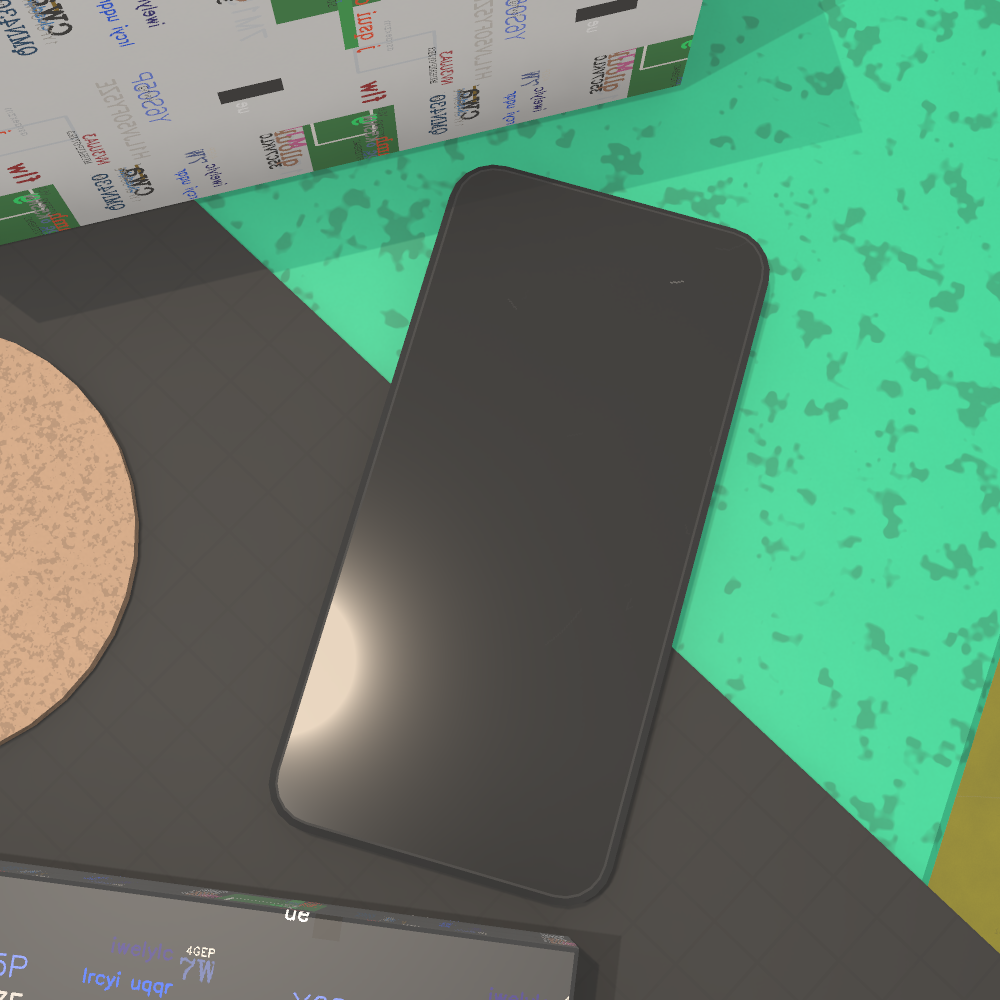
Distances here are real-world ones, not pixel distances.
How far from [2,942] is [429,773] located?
8.7 centimetres

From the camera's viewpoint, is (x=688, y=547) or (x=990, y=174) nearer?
(x=688, y=547)

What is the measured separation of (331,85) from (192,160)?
37mm

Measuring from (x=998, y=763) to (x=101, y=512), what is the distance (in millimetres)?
973

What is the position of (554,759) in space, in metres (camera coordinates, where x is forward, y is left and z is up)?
(0.334, -0.011, -0.053)

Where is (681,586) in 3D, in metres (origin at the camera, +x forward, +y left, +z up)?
(0.342, -0.038, -0.018)

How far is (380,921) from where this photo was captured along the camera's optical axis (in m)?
0.30

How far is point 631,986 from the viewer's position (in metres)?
0.33

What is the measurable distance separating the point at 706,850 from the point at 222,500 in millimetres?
125

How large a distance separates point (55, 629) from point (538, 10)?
0.16 metres

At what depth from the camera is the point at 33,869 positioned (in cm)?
31.9

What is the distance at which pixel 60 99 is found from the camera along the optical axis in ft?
1.01

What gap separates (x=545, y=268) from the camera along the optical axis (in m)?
0.36

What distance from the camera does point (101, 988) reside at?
293 millimetres

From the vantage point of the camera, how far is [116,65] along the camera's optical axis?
0.988ft

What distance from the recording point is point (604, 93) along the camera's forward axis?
0.37 meters

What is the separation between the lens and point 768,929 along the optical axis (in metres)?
0.34

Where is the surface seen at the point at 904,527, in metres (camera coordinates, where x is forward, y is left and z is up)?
(0.356, -0.087, -0.006)

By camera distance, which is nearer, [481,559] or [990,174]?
[481,559]

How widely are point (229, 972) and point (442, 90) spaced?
0.593ft
